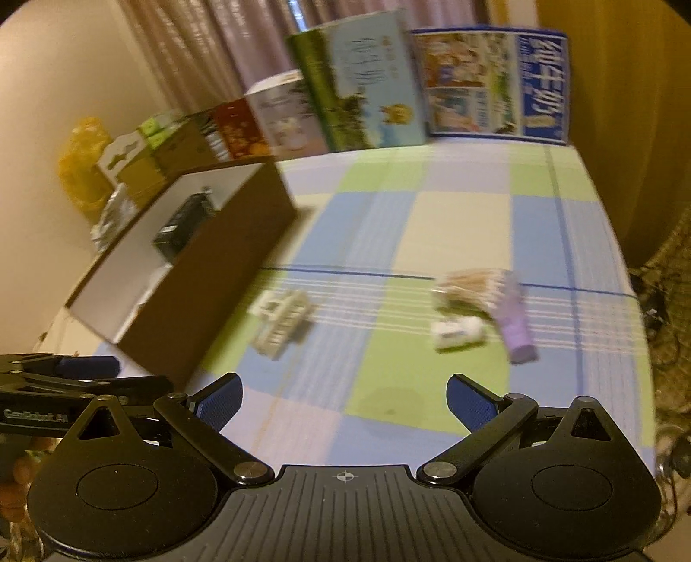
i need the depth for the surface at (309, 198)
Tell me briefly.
Around 55 centimeters.

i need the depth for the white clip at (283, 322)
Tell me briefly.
Around 35 centimeters.

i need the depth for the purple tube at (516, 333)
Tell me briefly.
Around 27 centimeters.

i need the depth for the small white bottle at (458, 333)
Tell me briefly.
Around 29 centimeters.

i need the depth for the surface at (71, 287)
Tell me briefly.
Around 131 centimeters.

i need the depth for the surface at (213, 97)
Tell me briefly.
Around 152 centimeters.

